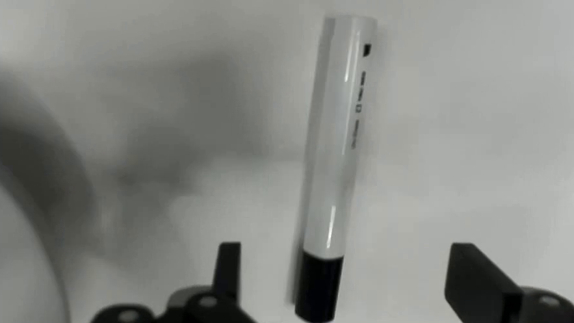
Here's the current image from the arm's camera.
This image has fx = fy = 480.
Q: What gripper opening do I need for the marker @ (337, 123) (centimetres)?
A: 2.1 cm
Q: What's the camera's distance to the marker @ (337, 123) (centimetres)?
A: 21.9 cm
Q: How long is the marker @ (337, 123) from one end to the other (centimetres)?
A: 14.2 cm
